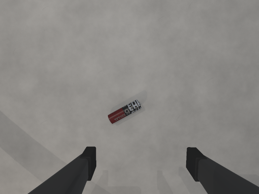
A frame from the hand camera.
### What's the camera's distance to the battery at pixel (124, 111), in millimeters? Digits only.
329

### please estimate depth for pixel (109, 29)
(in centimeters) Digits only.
33

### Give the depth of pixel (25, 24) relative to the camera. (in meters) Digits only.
0.33

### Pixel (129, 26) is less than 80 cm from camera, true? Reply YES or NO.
YES

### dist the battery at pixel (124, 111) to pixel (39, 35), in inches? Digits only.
9

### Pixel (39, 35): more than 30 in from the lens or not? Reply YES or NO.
NO

